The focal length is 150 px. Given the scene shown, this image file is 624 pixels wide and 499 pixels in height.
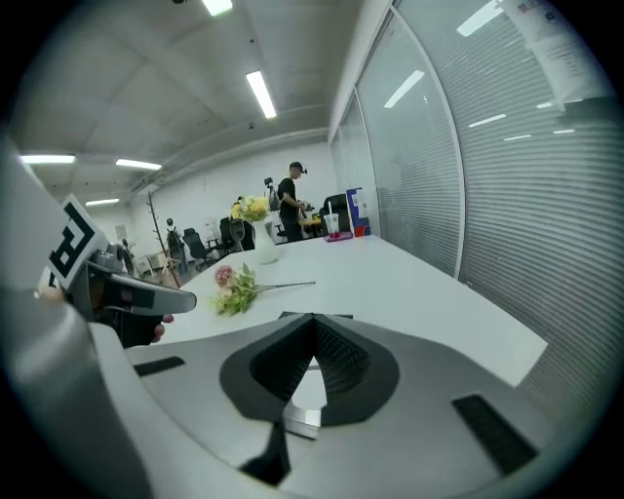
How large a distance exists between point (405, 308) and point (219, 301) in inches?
17.73

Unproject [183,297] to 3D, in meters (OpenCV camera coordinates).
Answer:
(-0.150, 0.061, 0.129)

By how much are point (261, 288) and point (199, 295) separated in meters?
0.289

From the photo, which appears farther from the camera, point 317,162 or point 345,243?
point 317,162

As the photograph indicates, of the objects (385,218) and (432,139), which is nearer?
(432,139)

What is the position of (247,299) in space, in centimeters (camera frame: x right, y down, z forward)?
(-18.4, 15.1, 36.5)

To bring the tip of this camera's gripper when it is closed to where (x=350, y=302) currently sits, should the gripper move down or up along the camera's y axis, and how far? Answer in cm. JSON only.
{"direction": "down", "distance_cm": 8.1}

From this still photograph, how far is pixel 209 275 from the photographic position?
655 millimetres

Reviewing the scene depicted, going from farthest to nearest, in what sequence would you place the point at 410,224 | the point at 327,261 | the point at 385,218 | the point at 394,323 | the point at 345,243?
the point at 385,218
the point at 410,224
the point at 345,243
the point at 327,261
the point at 394,323

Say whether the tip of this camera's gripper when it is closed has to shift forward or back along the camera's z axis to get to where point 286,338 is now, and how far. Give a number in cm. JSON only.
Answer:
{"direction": "back", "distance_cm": 3.4}

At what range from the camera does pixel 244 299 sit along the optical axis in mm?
354

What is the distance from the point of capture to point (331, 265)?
53.9 cm

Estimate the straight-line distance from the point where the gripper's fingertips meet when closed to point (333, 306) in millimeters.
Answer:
231

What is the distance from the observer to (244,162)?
142.00 inches

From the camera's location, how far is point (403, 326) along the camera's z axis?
8.51 inches

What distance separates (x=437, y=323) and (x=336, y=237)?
719 millimetres

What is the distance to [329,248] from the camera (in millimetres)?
749

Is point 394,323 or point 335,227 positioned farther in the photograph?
point 335,227

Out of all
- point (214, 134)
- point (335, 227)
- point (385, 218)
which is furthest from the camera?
point (214, 134)

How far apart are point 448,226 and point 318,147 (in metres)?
3.918

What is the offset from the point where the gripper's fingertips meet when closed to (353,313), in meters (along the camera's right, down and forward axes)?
(0.086, 0.090, 0.174)

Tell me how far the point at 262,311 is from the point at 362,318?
0.771ft

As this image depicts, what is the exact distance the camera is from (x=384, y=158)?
1229mm

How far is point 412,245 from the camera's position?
1110mm

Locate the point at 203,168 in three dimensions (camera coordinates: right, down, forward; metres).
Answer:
(-3.369, -2.295, 3.514)

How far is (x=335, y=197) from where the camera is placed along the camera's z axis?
5.547 feet

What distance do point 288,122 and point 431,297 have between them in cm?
437.2
